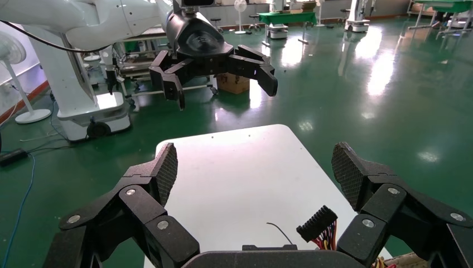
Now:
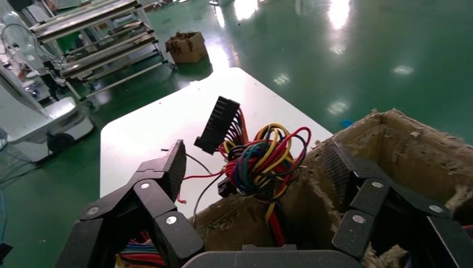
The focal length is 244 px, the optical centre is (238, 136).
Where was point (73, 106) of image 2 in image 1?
[121, 102]
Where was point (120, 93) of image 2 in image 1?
[161, 101]
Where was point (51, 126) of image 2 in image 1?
[97, 114]
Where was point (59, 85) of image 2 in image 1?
[118, 82]
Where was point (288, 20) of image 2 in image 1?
[331, 81]
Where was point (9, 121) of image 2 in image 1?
[66, 100]
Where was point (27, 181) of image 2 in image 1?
[58, 155]
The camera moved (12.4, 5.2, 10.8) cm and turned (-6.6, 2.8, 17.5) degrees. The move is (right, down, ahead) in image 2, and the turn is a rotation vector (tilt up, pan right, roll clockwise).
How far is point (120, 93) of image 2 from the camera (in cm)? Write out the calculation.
In image 1: (161, 101)
Lens distortion: small
Corrected for the turn = (161, 101) rotated by (6.6, -2.8, -17.5) degrees = (135, 99)
Disparity in x = 135 - 120 = 15 px
Pixels from centre = 135 - 238 = -103 px
Depth = (focal length × move right - pixels from centre × move ahead) / disparity = (244 × 12.4 - (-103) × 10.8) / 15 = (3025.6 - (-1112.4)) / 15 = 4138 / 15 = 275.9 cm
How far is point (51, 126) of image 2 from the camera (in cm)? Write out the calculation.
In image 1: (97, 114)
Lens distortion: small
Corrected for the turn = (97, 114) rotated by (6.6, -2.8, -17.5) degrees = (75, 132)
Disparity in x = 75 - 51 = 24 px
Pixels from centre = 75 - 238 = -163 px
Depth = (focal length × move right - pixels from centre × move ahead) / disparity = (244 × 12.4 - (-163) × 10.8) / 24 = (3025.6 - (-1760.4)) / 24 = 4786 / 24 = 199.4 cm
